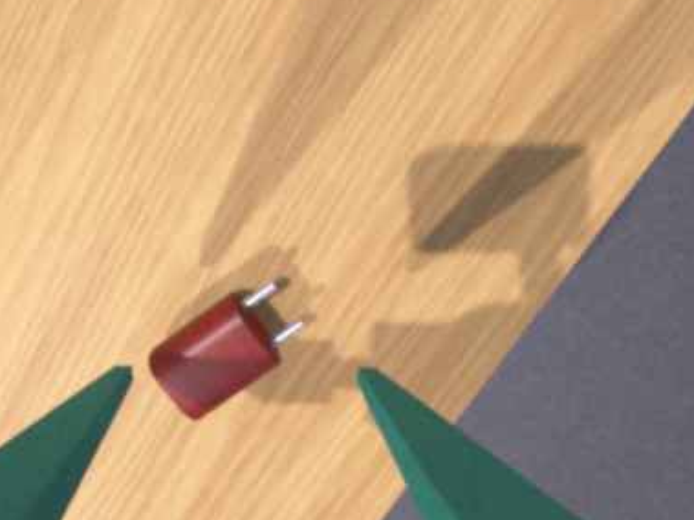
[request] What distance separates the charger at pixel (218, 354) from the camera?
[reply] The depth is 158 millimetres.
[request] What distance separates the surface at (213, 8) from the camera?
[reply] The depth is 162 millimetres.
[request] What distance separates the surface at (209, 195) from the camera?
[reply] The depth is 173 millimetres.
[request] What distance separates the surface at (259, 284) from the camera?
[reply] The depth is 183 millimetres.
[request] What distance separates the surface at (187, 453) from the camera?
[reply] The depth is 189 millimetres.
